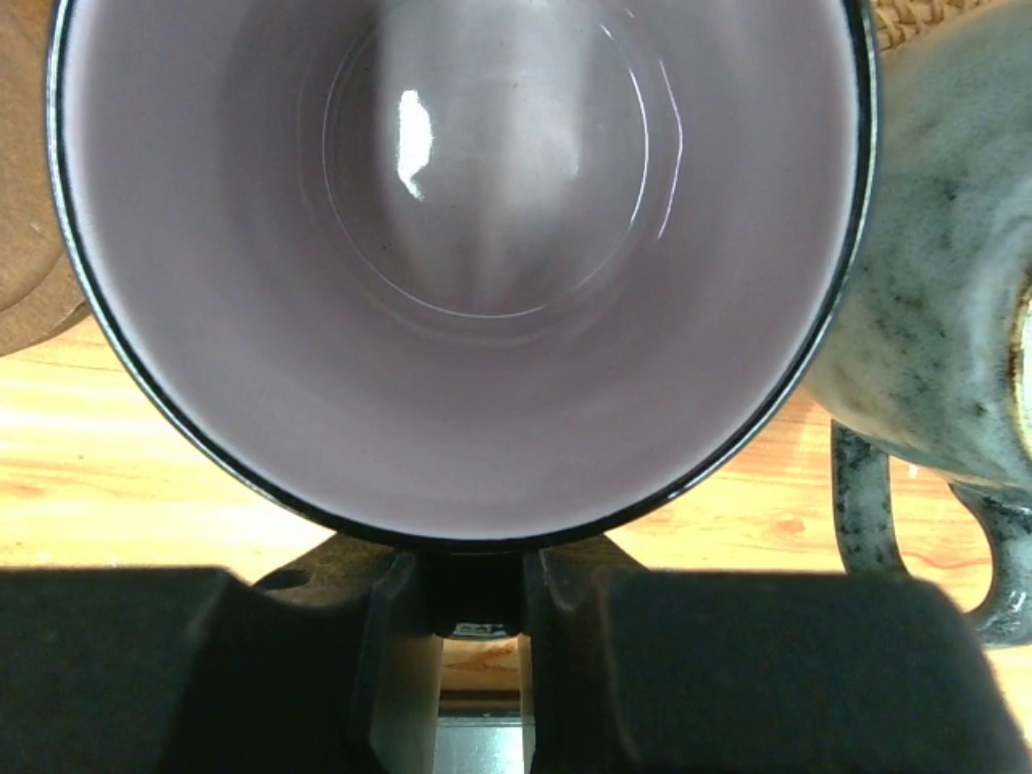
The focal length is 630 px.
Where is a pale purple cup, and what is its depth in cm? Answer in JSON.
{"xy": [468, 273], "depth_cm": 12.8}
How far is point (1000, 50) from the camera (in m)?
0.097
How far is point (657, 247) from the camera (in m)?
0.113
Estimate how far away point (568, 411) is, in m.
0.099
